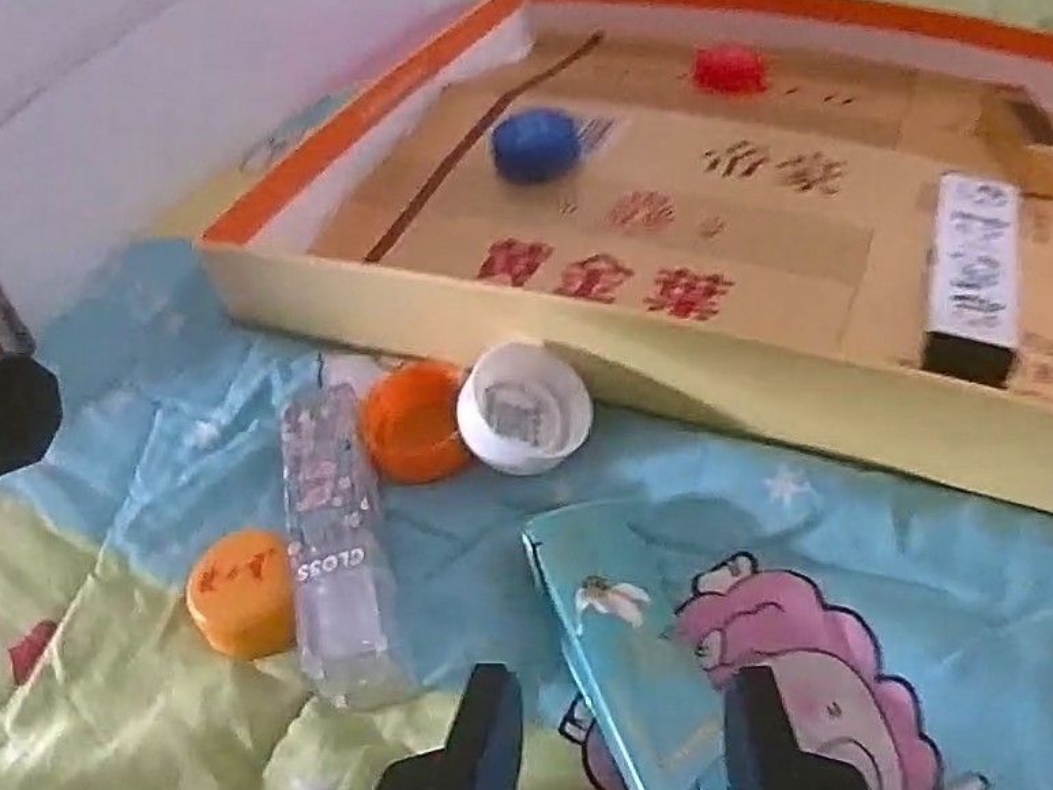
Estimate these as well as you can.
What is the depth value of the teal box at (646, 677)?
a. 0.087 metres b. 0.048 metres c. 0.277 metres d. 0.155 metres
d.
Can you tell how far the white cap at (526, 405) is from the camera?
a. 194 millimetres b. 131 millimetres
a.
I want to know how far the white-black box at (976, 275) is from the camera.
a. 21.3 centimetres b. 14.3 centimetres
a.
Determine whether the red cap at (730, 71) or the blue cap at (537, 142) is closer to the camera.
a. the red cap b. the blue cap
b.
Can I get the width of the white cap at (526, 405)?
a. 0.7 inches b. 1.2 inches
b.
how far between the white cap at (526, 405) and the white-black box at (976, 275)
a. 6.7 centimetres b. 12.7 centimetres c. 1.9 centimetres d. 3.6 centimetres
b.
